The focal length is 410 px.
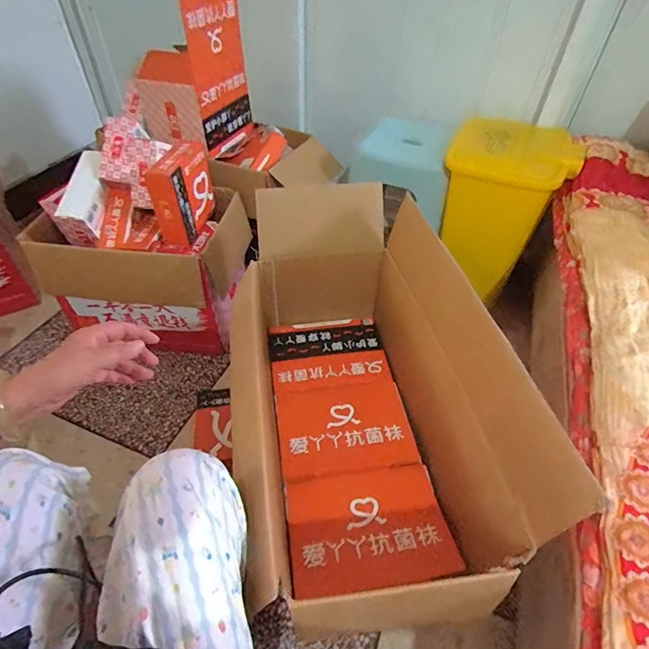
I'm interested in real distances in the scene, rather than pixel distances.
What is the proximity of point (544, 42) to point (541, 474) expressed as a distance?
1.181 metres

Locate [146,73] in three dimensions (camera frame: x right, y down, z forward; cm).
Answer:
(-42.2, -59.7, 98.0)

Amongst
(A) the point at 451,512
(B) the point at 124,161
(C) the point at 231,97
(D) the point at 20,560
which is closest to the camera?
(D) the point at 20,560

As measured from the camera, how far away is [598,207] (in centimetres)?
92.4

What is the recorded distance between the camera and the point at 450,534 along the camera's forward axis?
0.680 metres

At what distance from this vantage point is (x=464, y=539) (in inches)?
25.16

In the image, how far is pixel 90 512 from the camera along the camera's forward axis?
61.5 cm

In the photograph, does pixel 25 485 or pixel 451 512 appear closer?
pixel 25 485

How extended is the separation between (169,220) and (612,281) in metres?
0.926

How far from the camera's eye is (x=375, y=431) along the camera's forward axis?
32.44 inches

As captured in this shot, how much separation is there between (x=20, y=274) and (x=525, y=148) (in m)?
1.360

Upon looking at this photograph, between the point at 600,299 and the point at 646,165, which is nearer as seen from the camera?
the point at 600,299

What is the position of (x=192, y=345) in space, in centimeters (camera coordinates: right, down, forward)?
(-36.1, 5.7, 112.5)

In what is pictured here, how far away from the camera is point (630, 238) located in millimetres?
845

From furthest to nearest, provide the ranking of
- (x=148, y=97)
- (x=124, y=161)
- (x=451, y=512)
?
1. (x=148, y=97)
2. (x=124, y=161)
3. (x=451, y=512)

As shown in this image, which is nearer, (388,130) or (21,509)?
(21,509)

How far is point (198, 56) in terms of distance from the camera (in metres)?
1.013

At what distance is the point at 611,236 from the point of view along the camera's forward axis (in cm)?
85.3

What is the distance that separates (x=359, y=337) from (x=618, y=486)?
1.873 feet

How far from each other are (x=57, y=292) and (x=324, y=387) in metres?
0.656

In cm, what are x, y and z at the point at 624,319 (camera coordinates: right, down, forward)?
(51.4, -0.9, 70.7)

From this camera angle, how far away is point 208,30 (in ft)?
3.234

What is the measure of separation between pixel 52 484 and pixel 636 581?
683 millimetres
